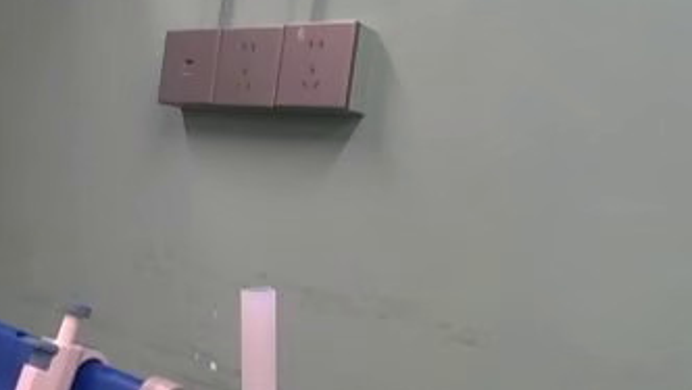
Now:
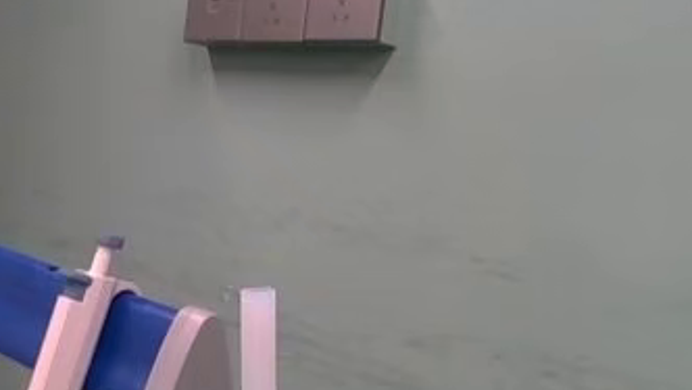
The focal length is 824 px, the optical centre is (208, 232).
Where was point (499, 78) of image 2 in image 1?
[463, 148]
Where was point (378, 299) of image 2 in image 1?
[345, 362]
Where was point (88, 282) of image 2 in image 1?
[54, 351]
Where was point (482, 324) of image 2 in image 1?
[447, 389]
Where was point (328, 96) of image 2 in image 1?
[298, 161]
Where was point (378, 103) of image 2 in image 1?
[346, 169]
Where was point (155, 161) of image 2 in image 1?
[127, 220]
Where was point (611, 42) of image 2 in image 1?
[570, 117]
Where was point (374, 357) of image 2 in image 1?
out of view
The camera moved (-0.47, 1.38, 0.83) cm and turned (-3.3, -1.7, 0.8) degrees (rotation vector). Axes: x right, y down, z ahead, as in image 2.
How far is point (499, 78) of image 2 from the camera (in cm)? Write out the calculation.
Same point in image 1: (463, 148)
Lens distortion: small
Corrected for the turn = (463, 148) rotated by (3.3, 1.7, -0.8) degrees = (491, 95)
Parallax in y = 95 − 78 = 17 px
Pixels from centre = 95 − 232 = -137 px
Depth = (focal length × move down − pixels from centre × move ahead) / parallax = (824 × 1.38 − (-137) × 0.83) / 17 = (1137.12 − (-113.71)) / 17 = 1250.83 / 17 = 73.6 cm
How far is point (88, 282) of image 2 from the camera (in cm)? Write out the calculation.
Same point in image 1: (54, 351)
Lens distortion: small
Corrected for the turn = (54, 351) rotated by (3.3, 1.7, -0.8) degrees = (81, 304)
Parallax in y = 304 − 282 = 22 px
Pixels from centre = 304 − 232 = 72 px
Depth = (focal length × move down − pixels from centre × move ahead) / parallax = (824 × 1.38 − 72 × 0.83) / 22 = (1137.12 − 59.76) / 22 = 1077.36 / 22 = 49.0 cm
